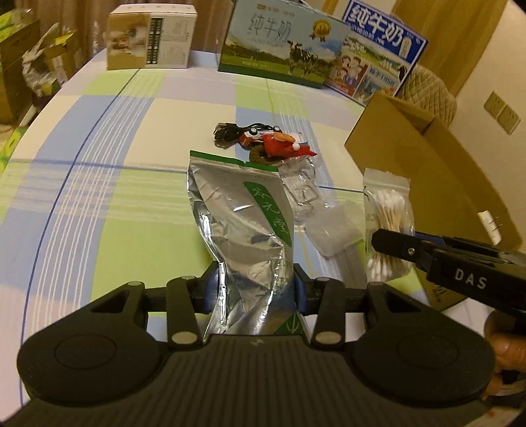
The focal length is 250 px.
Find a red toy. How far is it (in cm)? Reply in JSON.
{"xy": [278, 144], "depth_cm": 30.4}
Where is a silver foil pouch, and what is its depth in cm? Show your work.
Pixel: (240, 205)
Edge pixels: (207, 245), (292, 237)
Size in the image = √((292 − 207)² + (245 − 237)²) = 85 px
True size ≈ 4.9 cm
Distance = focal length × true size / size in the image = 250 × 4.9 / 85 = 14.4 cm
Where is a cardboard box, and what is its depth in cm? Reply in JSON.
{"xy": [152, 34], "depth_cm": 35.9}
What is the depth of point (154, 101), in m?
0.355
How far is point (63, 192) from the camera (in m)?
0.216
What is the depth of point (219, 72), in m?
0.478
